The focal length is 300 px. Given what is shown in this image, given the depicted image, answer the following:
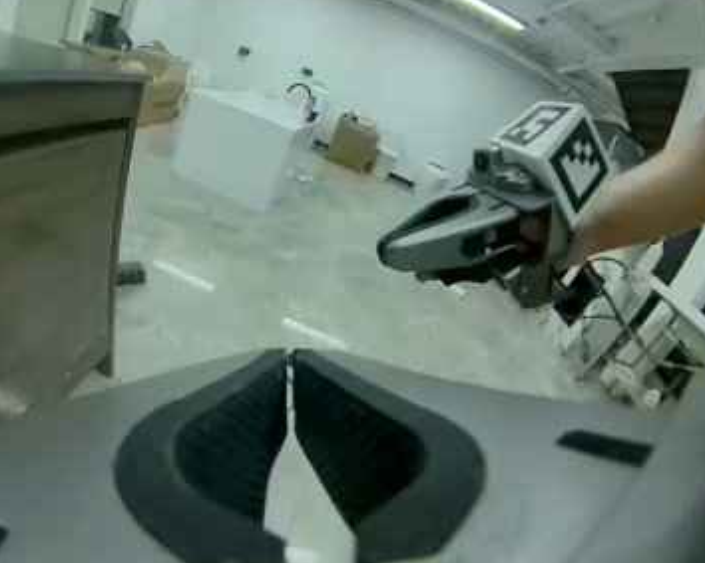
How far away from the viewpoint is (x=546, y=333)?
2.364 metres

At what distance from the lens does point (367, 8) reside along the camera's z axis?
3.329 m

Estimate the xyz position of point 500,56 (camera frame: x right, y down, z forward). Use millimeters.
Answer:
(2484, -3232, 3708)

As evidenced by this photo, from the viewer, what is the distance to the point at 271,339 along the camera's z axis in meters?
1.093

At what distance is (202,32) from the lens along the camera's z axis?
334.9 centimetres

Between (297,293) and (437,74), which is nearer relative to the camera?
(297,293)

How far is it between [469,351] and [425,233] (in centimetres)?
160.7

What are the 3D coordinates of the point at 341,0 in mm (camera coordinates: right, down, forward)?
(47, -4080, 3244)

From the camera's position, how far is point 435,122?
4283 millimetres

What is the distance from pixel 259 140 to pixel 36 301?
61.17 inches

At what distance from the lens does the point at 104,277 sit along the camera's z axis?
448 mm

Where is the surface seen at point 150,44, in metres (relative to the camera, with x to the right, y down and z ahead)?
(-2.765, -3.231, 2.704)

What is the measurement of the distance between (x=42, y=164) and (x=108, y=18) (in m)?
4.390

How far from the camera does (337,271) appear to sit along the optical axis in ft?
5.561

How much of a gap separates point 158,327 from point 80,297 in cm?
50.5

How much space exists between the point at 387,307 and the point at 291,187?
4.537 feet

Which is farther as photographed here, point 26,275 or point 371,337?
point 371,337

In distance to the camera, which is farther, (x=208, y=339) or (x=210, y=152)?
(x=210, y=152)

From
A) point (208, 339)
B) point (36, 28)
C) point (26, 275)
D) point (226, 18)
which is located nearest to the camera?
point (26, 275)

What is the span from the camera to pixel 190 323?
3.106 feet

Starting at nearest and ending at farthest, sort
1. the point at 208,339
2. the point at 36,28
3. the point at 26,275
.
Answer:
the point at 26,275 < the point at 208,339 < the point at 36,28

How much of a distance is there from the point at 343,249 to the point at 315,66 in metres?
3.580

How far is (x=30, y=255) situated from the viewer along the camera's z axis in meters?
0.245
